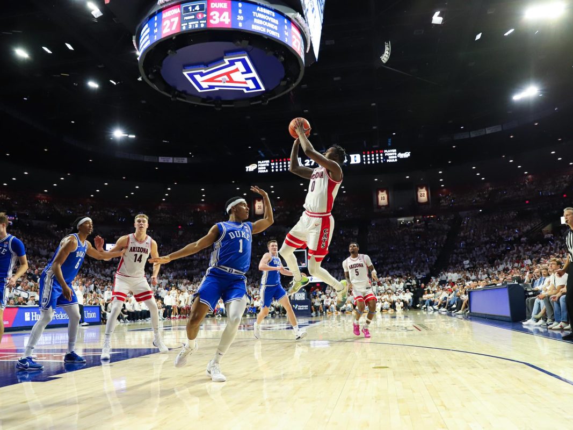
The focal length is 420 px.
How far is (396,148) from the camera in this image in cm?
3082

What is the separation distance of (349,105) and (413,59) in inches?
191

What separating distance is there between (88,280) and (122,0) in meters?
18.4

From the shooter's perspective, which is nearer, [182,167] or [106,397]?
[106,397]

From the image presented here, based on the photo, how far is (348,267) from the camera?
939cm

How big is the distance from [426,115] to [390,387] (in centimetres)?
2555

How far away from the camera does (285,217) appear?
125 ft

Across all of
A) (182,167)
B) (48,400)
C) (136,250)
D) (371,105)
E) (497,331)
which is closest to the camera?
(48,400)

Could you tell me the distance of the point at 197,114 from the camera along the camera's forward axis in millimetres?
24334

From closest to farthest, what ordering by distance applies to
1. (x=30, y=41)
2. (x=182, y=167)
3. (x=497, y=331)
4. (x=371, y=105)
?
(x=497, y=331) → (x=30, y=41) → (x=371, y=105) → (x=182, y=167)

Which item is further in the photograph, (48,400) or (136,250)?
(136,250)

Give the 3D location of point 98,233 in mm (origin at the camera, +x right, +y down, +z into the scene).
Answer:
(-15775, 1554, 34759)

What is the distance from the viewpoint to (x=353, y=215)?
37.0 meters

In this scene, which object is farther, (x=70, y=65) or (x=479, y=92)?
(x=479, y=92)

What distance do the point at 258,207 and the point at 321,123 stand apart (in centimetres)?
1206

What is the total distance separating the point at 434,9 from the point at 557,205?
2162 cm

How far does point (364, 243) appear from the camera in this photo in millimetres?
36438

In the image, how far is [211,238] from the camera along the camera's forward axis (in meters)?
4.41

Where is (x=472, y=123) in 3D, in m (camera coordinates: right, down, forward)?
(12.76, -6.24, 28.84)

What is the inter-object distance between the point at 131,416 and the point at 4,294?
14.0ft

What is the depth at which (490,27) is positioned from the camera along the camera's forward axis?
1734cm

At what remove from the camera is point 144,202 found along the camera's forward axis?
126 feet

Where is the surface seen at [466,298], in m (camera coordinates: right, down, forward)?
(7.48, 3.44, 17.46)
